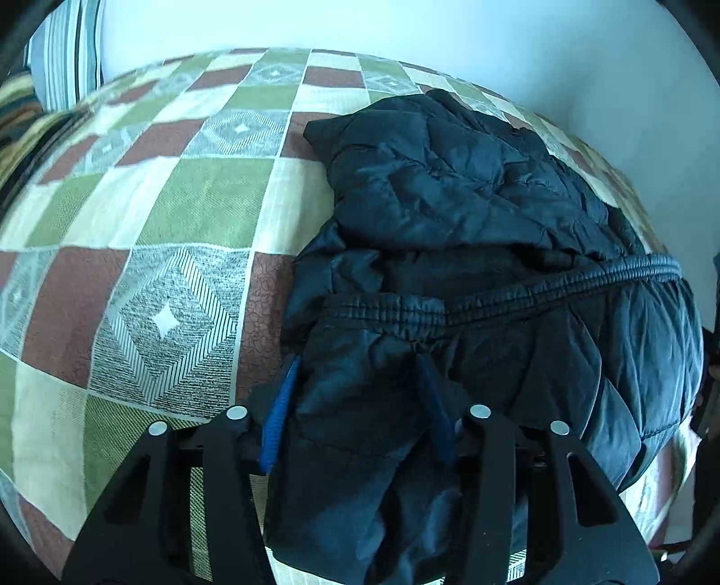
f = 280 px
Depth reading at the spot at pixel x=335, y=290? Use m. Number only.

0.153

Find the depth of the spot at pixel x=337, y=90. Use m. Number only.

0.325

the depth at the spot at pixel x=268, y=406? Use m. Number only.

0.079

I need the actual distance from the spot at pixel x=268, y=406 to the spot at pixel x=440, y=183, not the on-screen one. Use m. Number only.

0.174

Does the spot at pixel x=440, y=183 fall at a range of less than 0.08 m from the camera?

No.

